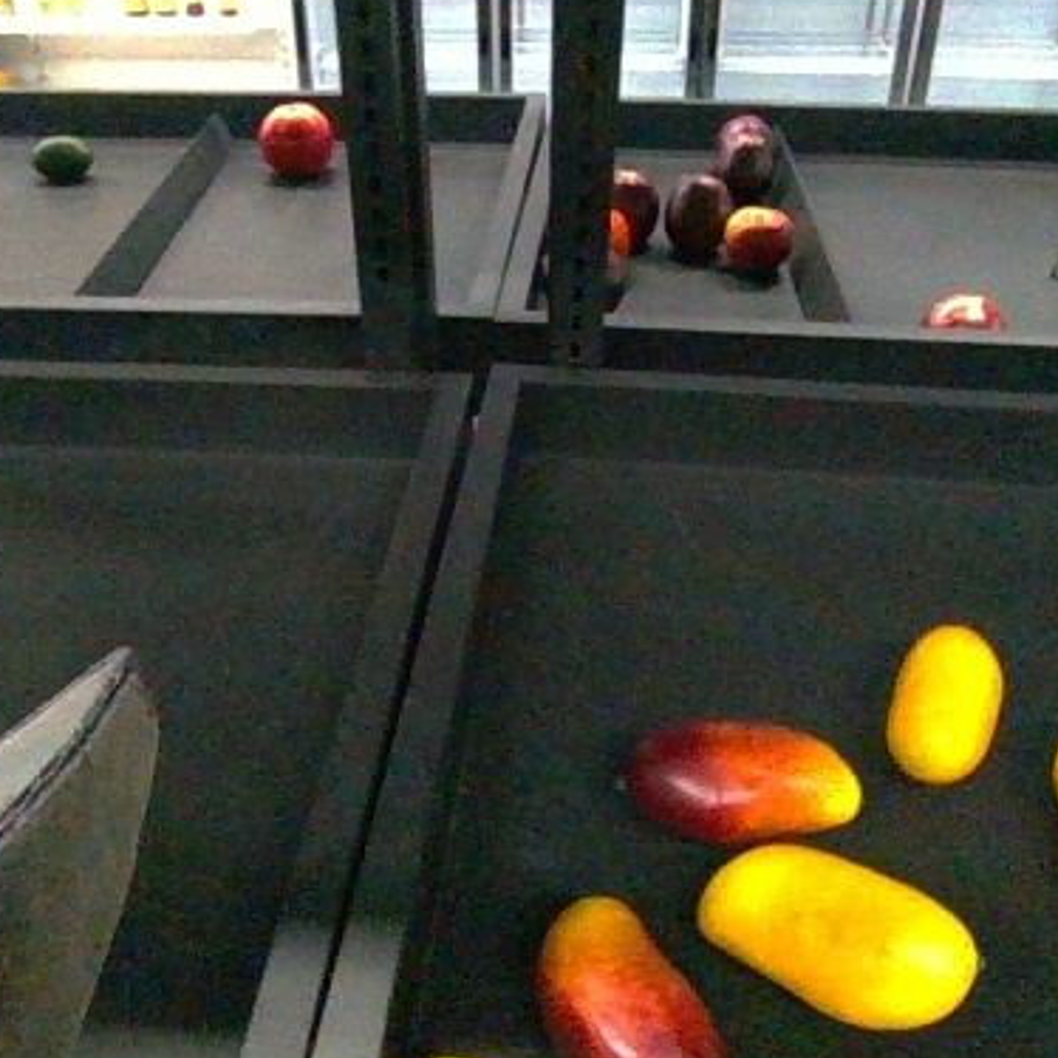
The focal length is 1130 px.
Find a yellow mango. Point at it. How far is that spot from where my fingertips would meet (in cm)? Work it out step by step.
Where the fingertips would meet: at (590, 679), depth: about 10.0 cm
Yellow mango: at (881, 957), depth: about 49.1 cm
Ahead = object depth - fingertip depth = 49.1 - 10.0 = 39.1 cm
Right of the fingertips: about 15.8 cm
Down from the fingertips: about 21.1 cm
Total distance = sqrt(ahead^2 + right^2 + down^2) = sqrt(39.1^2 + 15.8^2 + 21.1^2) = 47.2 cm
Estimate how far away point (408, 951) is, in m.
0.494
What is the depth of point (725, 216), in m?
1.220
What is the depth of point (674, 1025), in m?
0.465
